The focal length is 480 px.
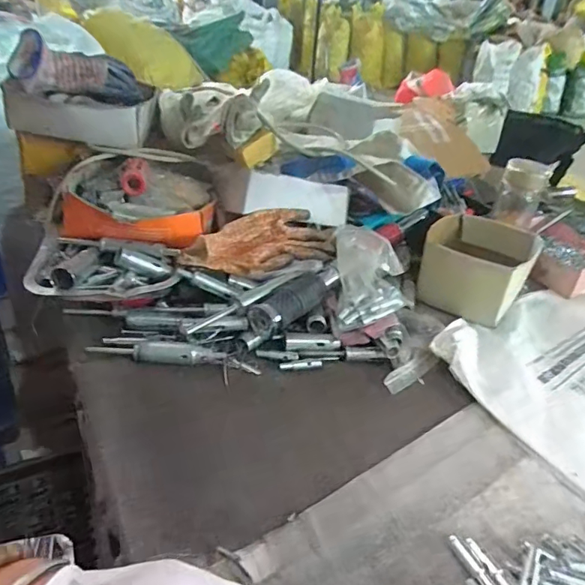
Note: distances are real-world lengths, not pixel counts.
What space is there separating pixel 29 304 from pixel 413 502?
99.2 centimetres

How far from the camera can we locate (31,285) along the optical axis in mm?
541

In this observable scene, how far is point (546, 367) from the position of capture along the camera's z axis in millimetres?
615

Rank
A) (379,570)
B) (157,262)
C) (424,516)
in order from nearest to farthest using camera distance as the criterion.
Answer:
(379,570) → (424,516) → (157,262)

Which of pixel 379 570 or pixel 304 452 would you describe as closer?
pixel 379 570

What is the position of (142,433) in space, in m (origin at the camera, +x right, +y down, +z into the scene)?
(-0.145, 0.137, 0.466)

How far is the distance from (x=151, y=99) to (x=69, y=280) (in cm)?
29.9

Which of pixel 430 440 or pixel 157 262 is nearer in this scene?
pixel 430 440

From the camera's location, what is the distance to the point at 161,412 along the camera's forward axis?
1.596ft

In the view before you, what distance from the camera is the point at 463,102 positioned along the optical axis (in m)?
0.98

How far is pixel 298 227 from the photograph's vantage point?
665 mm

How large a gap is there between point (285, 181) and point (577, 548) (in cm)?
50.9

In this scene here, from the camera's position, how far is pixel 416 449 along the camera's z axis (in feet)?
1.61

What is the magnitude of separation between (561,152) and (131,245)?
1.09m

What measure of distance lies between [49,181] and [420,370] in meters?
0.57

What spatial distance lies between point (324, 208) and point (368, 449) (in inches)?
14.83

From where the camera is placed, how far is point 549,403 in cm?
56.3

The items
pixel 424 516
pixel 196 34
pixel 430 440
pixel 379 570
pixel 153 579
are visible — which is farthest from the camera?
pixel 196 34

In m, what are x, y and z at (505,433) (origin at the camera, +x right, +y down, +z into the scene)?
(0.231, 0.153, 0.520)

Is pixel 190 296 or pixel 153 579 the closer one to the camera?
pixel 153 579

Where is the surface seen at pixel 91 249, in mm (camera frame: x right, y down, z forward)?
(-247, -53, 590)

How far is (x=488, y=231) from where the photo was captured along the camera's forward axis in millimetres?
773

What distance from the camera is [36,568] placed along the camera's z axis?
0.947 ft
